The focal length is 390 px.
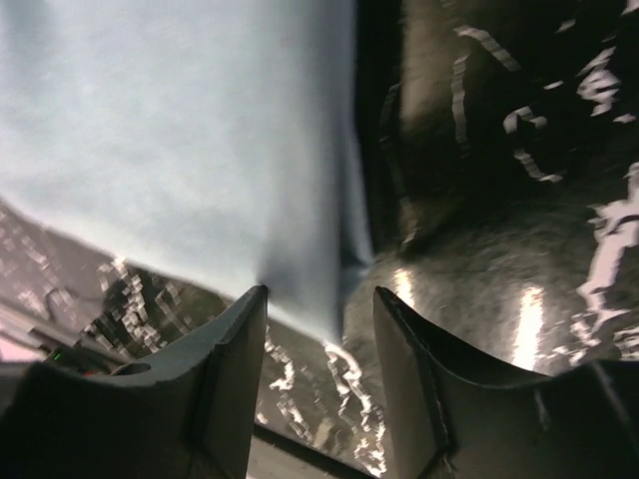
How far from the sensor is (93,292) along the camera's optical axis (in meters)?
0.357

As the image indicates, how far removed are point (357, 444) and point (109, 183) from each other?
0.228m

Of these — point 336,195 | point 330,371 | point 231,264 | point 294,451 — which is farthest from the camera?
point 294,451

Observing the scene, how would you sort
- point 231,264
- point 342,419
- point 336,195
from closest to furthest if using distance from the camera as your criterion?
point 336,195 → point 231,264 → point 342,419

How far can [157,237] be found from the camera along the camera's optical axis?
0.171m

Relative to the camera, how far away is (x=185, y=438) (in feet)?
0.206

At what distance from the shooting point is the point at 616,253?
0.110 m

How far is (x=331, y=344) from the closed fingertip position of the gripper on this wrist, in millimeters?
71

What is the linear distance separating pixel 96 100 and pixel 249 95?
0.233ft

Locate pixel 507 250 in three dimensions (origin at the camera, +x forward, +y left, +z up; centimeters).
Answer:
(12.6, -6.0, -0.2)

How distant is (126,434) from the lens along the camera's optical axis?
0.051 m

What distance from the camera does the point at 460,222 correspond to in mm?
129

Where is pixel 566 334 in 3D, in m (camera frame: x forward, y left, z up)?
(0.134, -0.084, -0.031)

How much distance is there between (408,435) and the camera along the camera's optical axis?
9.1cm

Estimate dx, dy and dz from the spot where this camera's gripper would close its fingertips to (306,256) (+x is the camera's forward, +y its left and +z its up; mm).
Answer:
(-10, 4, 15)

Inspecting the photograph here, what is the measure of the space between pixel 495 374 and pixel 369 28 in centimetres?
9.3

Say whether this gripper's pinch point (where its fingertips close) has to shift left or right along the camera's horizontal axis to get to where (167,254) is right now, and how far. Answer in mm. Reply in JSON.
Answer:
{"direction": "left", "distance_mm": 68}

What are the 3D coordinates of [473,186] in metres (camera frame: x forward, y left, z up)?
(0.119, -0.046, 0.018)

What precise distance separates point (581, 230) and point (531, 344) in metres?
0.053

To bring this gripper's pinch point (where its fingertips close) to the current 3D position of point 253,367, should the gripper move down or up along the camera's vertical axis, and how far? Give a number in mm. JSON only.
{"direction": "down", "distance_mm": 18}

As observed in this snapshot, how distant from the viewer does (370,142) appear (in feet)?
0.418

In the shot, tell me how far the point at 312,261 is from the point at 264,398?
0.674 ft

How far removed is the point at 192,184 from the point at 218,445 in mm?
95

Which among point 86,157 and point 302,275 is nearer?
point 302,275

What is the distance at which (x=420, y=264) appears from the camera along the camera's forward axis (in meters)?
0.148

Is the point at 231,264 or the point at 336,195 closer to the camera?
the point at 336,195

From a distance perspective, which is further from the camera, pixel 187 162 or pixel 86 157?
pixel 86 157
